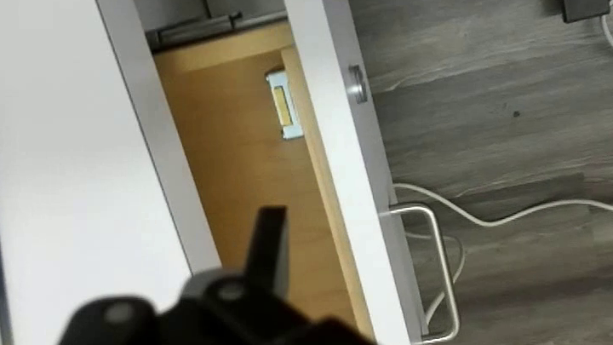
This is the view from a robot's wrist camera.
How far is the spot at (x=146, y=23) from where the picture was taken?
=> Its depth is about 12.2 in.
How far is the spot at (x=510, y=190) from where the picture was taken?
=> Its depth is about 46.2 in.
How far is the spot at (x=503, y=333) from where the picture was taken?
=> Its depth is about 50.2 in.
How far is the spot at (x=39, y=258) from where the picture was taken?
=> Its depth is about 11.9 in.
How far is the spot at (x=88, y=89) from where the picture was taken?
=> Its depth is about 10.7 in.
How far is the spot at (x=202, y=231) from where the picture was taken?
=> Its depth is about 12.6 in.
